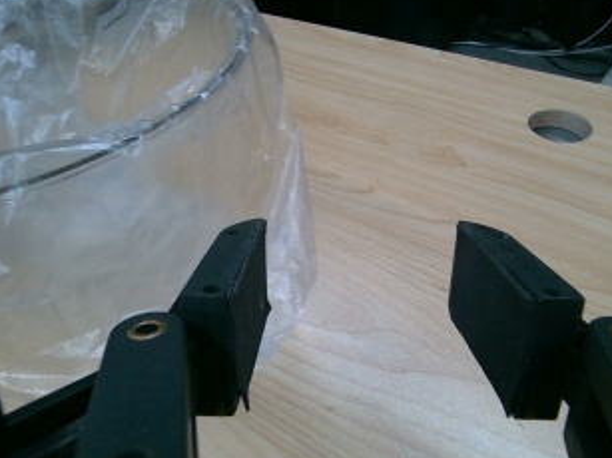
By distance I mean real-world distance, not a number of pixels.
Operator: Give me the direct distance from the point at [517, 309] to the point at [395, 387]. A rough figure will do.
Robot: 0.16 metres
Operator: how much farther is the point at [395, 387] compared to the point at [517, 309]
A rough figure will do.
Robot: 0.15 metres
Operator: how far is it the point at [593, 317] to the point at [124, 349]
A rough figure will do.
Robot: 0.25 metres
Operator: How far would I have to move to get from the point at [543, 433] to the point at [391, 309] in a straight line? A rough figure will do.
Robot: 0.09 metres
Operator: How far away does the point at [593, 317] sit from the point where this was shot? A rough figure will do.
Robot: 0.23 metres
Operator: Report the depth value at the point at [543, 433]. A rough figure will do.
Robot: 0.20 metres
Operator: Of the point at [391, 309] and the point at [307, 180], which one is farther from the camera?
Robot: the point at [307, 180]
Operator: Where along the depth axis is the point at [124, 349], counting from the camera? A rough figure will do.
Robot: 0.06 metres
